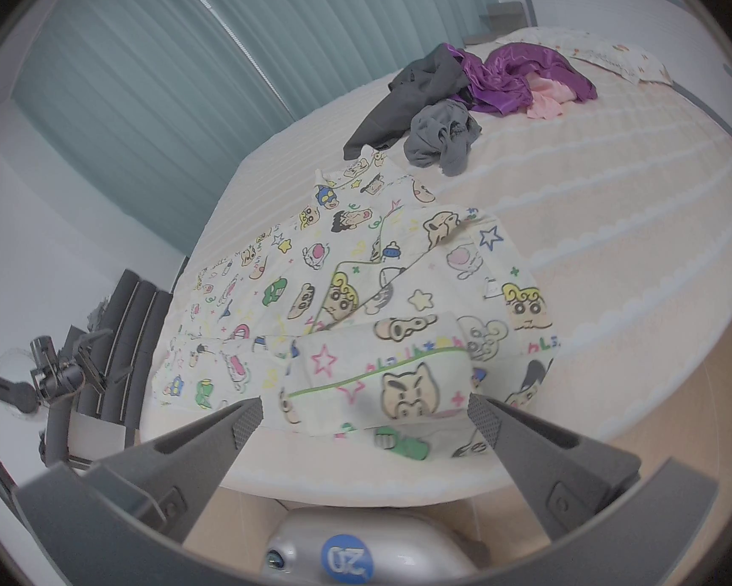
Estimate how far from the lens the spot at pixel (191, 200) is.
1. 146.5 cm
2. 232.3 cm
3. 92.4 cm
1
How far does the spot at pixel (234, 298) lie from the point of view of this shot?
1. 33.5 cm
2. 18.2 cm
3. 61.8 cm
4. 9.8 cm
1
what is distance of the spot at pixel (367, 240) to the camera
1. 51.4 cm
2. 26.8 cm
2
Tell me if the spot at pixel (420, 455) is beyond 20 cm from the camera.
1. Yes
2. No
2
